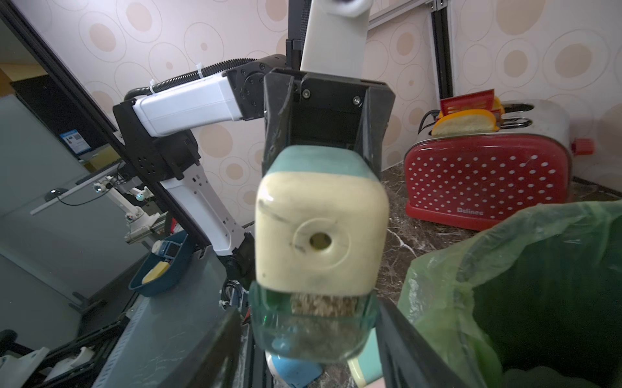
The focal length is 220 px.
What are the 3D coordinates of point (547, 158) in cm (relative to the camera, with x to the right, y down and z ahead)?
(35.5, -4.8, 32.4)

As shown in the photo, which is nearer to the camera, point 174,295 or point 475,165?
point 475,165

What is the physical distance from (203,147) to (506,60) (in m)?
0.87

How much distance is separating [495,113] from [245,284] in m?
0.61

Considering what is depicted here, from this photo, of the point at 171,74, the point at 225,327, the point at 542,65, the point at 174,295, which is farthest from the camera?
the point at 174,295

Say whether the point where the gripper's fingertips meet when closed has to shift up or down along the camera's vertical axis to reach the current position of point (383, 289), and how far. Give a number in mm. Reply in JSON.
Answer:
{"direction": "down", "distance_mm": 133}

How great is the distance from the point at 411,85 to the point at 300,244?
0.83 m

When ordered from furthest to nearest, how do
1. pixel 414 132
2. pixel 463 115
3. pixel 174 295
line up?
pixel 414 132
pixel 174 295
pixel 463 115

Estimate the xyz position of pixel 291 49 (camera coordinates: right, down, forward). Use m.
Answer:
(-0.019, -0.142, 0.230)

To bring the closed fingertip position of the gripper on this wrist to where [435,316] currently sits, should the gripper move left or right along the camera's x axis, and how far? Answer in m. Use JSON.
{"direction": "right", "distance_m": 0.092}

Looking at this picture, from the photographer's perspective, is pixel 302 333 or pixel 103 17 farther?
pixel 103 17

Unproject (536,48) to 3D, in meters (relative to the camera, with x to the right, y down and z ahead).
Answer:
(0.492, -0.292, 0.471)

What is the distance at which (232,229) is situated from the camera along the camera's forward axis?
1.607ft

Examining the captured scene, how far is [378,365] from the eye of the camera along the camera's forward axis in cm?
28.4

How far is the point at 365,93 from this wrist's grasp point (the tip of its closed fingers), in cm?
14.5

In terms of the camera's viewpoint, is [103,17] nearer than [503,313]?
No

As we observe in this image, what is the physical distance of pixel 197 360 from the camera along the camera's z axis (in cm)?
6.4

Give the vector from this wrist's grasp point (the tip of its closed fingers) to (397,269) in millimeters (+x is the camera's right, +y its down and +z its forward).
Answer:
(186, 101, 368)

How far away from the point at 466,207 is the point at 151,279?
0.92 metres

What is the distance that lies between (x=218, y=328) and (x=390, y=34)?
818 millimetres

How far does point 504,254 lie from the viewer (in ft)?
0.57

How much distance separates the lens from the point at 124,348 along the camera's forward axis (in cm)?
60.8

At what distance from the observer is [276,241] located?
0.08m

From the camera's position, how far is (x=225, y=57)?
0.63 m

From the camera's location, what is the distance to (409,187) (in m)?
0.50

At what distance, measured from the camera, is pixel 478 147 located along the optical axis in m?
0.37

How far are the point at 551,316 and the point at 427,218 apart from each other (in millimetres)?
298
